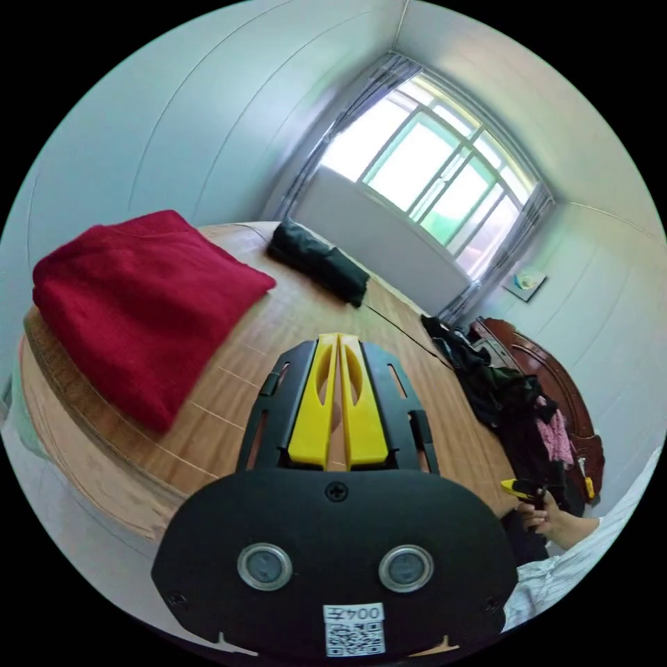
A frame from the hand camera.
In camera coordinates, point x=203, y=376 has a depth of 262 mm.
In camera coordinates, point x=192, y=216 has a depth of 1245 mm.
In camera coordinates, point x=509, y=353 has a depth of 1832 mm.
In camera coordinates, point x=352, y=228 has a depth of 2437 mm.
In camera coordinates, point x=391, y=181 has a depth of 2161 mm.
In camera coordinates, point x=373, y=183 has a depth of 2189 mm.
